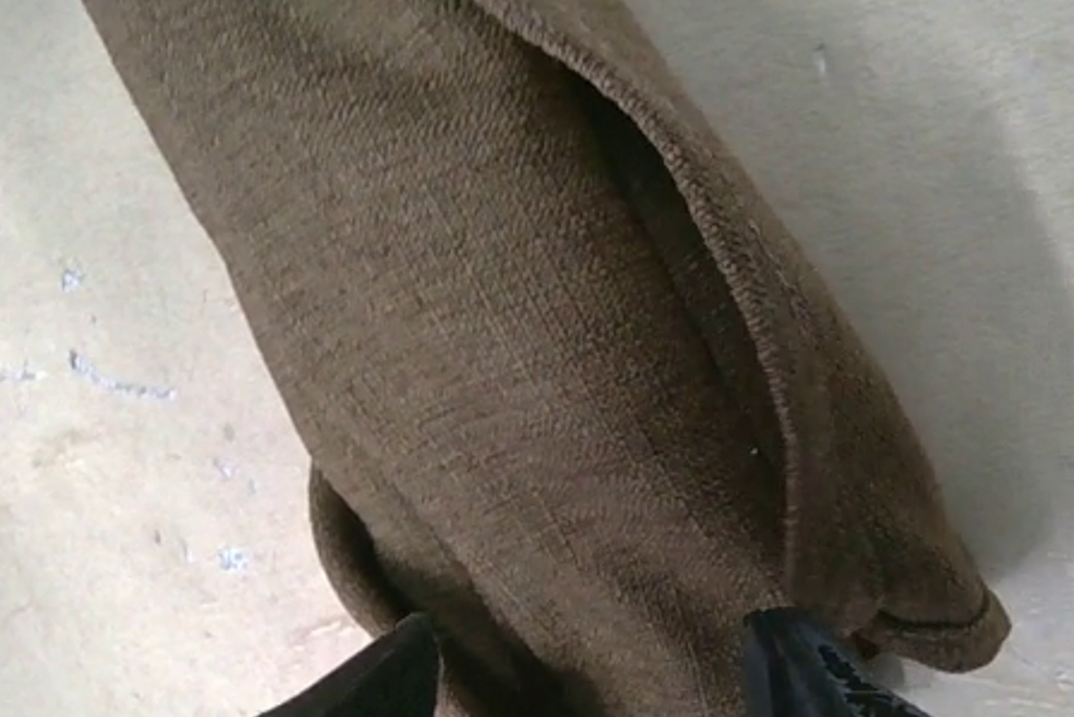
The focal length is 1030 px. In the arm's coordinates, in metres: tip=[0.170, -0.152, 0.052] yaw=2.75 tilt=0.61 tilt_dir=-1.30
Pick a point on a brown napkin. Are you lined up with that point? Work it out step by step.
Brown napkin: pixel (619, 466)
Going straight down, the gripper lands at: (638, 605)
Offset right in the image ≈ -0.004 m
Offset up in the image ≈ 0.021 m
Image right, in the arm's axes = (cos(yaw), sin(yaw)) = (cos(2.75), sin(2.75)) = (-0.924, 0.382)
Image up, in the arm's axes = (-sin(yaw), cos(yaw)) = (-0.382, -0.924)
Move = offset right × image right + offset up × image up = -0.004 × (-0.924, 0.382) + 0.021 × (-0.382, -0.924) = (-0.004, -0.021) m
Goal = tip + move = (0.170, -0.152) + (-0.004, -0.021) = (0.166, -0.173) m
Distance to move = √((-0.004)² + (-0.021)²) = 0.021 m
Lined up (within 0.02 m)? 0.021 ≥ 0.02, so no
